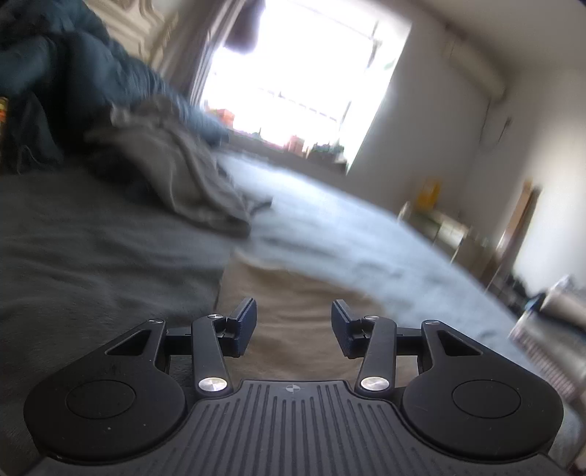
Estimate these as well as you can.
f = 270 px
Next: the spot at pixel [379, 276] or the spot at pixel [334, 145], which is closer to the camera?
spot at pixel [379, 276]
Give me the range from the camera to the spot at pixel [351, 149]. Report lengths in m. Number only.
2.16
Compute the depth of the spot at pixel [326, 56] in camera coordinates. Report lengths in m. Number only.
2.18
